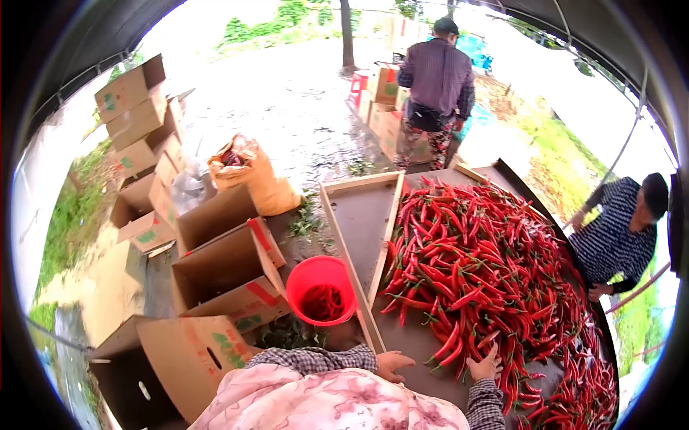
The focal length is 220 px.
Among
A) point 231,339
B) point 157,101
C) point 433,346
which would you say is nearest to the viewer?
point 433,346

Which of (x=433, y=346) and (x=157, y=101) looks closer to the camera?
(x=433, y=346)

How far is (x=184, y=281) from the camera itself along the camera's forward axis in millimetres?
919

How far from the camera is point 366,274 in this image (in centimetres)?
67.9

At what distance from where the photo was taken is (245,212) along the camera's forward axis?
1017 mm

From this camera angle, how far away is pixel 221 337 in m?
0.58

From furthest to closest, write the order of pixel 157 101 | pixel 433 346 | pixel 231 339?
pixel 157 101, pixel 231 339, pixel 433 346

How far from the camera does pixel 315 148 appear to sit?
2115mm

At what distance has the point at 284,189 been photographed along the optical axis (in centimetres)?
141.8

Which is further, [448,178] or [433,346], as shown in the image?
[448,178]

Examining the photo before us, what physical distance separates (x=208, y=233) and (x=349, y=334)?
38.57 inches

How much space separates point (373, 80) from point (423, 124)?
0.99 m

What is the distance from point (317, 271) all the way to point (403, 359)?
86.4 cm

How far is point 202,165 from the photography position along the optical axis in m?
1.14

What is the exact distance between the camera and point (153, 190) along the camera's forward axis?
3.458 feet

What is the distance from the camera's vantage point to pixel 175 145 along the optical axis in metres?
1.49

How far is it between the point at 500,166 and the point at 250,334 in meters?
1.86

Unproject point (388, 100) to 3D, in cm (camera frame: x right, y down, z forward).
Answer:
(38.0, -114.5, 181.5)

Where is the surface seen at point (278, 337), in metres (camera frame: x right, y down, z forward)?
(-0.395, 0.652, 1.089)

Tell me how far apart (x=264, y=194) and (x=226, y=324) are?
0.83m

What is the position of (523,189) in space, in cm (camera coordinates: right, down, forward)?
(106.4, -20.5, 102.2)

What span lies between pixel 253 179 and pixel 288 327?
34.49 inches
